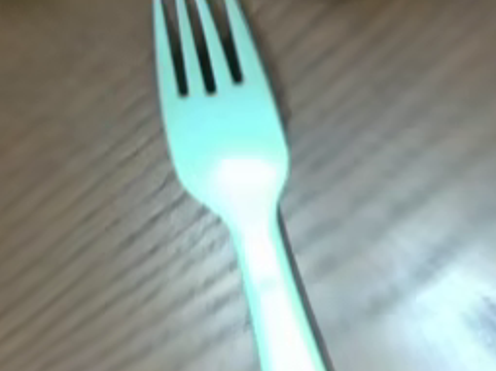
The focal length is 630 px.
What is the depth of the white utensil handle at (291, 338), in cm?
17.4
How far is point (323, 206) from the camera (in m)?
0.154
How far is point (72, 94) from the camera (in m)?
0.150
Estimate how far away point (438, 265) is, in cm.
15.7
